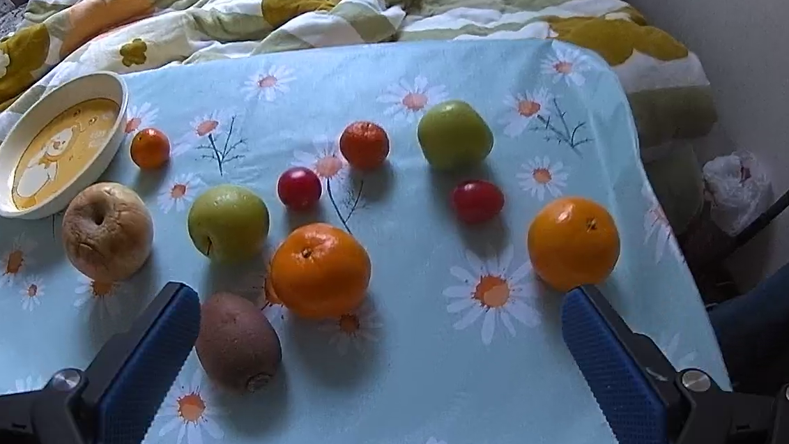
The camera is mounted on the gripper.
A scan reads the image's pixels row by row starting from the bottom. Which does it reach first, the green fruit at (452, 133) or the brown kiwi?
the brown kiwi

When a scanner sweeps this picture from top to bottom, does it reach the green fruit at (452, 133) earlier than the brown kiwi?
yes

Suppose the picture is rotated 270 degrees clockwise. Is the brown kiwi then in the top or bottom half?
bottom

Suppose this photo were printed on window glass so it reads correctly from indoors. Seen from indoors, is the brown kiwi to the left or right of the green fruit at (452, 133)?
left

